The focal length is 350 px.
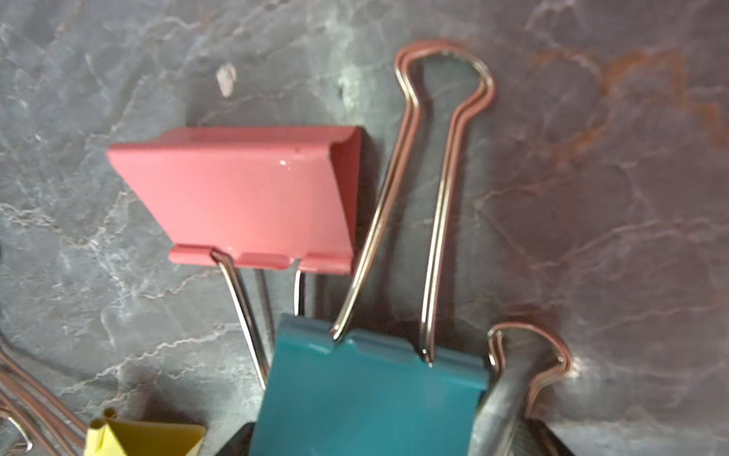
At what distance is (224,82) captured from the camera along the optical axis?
0.316 feet

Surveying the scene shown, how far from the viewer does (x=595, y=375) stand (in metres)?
0.089

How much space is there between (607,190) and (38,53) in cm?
15.8

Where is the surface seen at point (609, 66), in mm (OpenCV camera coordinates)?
(53, -32, 73)

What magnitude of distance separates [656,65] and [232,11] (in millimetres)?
98

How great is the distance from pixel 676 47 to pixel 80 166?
159mm

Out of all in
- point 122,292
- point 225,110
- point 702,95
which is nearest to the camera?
point 702,95

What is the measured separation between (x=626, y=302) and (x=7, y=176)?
0.189m

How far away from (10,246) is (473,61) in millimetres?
162

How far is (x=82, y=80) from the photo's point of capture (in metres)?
0.107

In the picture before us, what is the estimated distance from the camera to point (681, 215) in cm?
7.5

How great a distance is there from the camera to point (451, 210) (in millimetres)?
89

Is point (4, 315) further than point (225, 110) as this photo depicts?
Yes

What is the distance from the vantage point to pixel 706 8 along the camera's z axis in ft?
0.220

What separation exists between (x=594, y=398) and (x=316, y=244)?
85 millimetres

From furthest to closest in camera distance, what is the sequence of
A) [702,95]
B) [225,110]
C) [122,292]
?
[122,292]
[225,110]
[702,95]

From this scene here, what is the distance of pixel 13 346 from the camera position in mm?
143

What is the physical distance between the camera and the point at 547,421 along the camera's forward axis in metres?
0.095

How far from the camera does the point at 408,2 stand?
0.081 m

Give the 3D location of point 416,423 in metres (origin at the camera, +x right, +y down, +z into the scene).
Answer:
(0.013, 0.044, 0.082)

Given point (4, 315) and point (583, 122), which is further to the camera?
point (4, 315)

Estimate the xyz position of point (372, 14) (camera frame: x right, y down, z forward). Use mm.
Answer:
(2, -46, 83)
